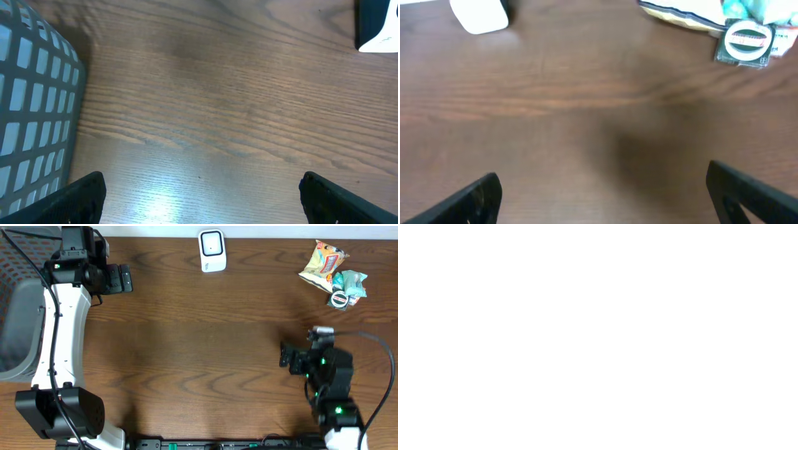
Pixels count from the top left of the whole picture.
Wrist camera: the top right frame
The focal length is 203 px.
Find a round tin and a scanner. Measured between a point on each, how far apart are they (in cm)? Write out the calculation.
Round tin: pixel (747, 42), depth ≈ 27.3 cm
Scanner: pixel (478, 15), depth ≈ 37.3 cm
Difference across the image ≈ 43.4 cm
Depth difference = 37.3 - 27.3 = 10.0 cm
Total distance = √(difference across the image² + depth difference²) = √(43.4² + 10.0²) = 44.5 cm
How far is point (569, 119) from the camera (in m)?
0.286
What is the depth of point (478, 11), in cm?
36.6
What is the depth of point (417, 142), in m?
0.297
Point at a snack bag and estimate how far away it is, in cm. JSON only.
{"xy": [680, 12], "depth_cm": 28.9}
